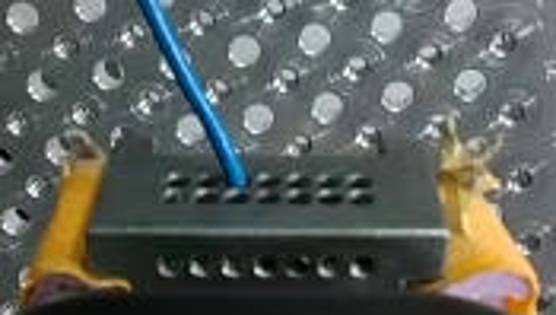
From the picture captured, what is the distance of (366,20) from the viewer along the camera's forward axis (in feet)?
0.913

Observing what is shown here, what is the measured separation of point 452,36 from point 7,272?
15.6cm

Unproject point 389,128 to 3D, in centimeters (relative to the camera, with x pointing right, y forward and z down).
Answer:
(3.4, 29.5, -0.9)

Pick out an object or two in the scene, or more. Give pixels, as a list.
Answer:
- grey connector (262, 202)

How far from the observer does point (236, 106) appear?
28.5 cm

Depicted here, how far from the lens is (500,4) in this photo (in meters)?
0.281

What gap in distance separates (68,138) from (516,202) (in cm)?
14.0

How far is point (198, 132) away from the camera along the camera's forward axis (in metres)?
0.287

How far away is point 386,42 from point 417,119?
27 millimetres

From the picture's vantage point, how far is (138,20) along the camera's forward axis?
0.273m

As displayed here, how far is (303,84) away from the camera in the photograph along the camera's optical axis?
28.6cm

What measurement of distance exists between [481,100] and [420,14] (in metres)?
0.033

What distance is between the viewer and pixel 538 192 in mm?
300

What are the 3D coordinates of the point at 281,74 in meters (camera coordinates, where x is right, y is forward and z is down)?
(0.001, 0.284, -0.025)

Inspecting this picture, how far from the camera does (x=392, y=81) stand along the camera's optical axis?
0.947 ft
